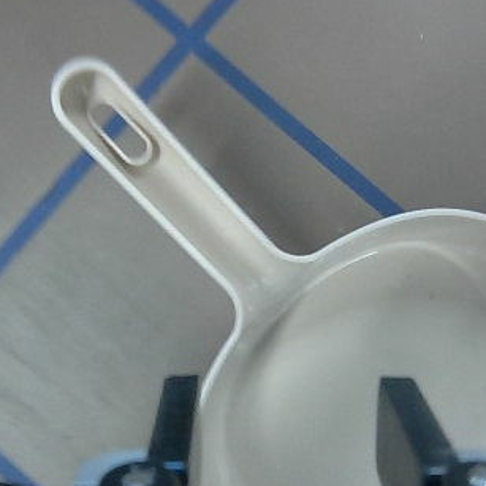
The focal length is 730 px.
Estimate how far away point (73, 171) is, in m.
0.388
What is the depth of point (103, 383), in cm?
38.1
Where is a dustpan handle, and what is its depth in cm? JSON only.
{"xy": [160, 174], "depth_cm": 36.0}
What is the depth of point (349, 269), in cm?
37.0
